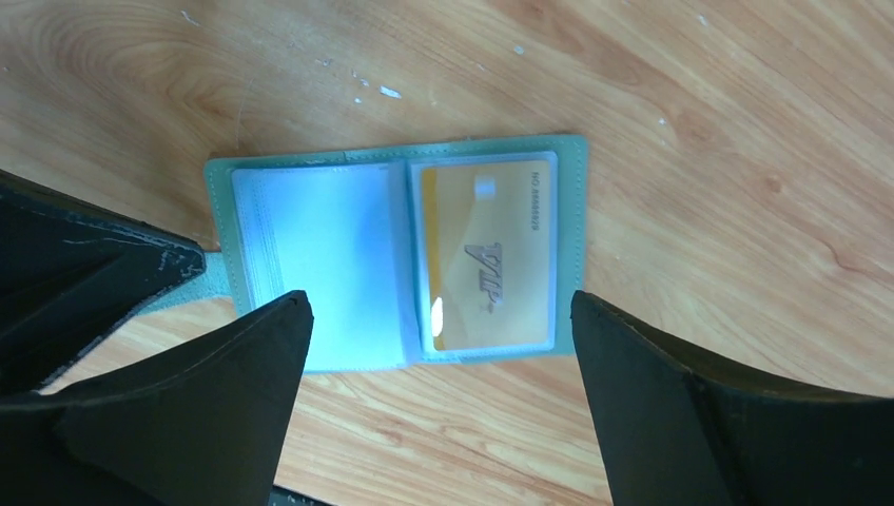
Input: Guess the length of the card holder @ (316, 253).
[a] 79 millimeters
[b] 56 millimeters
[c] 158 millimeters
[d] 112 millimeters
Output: c
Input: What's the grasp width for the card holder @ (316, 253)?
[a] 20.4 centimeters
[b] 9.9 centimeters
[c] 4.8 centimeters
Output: b
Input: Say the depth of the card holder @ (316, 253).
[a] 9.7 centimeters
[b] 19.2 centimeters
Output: b
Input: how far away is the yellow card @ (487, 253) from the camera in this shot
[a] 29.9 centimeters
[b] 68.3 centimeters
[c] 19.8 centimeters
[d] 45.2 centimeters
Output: c
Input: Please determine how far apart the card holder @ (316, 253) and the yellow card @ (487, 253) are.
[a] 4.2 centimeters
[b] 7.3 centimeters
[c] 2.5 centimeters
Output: b
